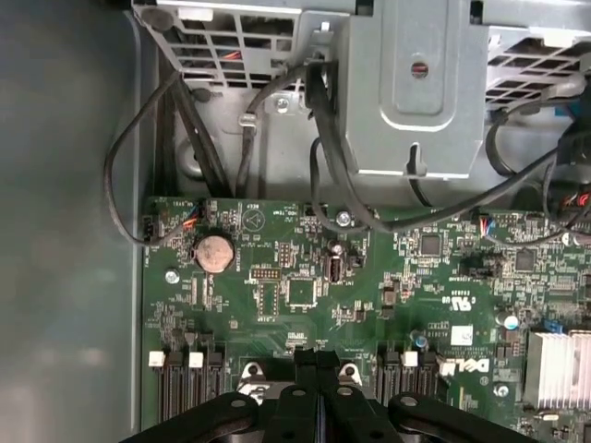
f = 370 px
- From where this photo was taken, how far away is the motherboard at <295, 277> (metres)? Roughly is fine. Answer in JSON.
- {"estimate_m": 0.21}
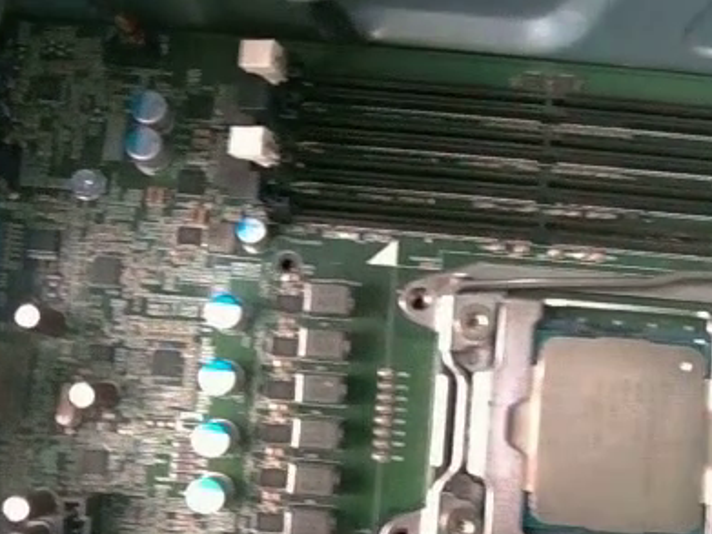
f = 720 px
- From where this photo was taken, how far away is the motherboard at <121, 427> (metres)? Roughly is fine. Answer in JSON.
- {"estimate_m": 0.17}
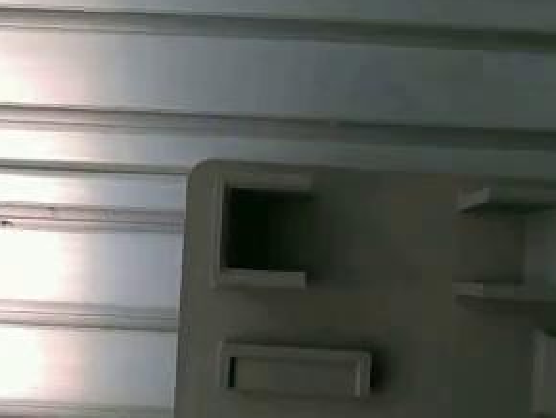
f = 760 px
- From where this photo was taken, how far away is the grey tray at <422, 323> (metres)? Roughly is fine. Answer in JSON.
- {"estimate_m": 0.30}
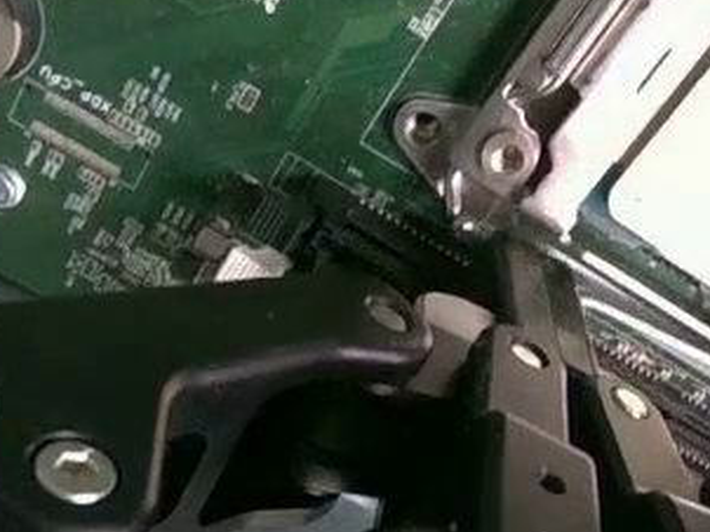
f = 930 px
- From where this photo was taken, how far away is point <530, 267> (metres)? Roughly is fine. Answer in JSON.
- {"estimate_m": 0.15}
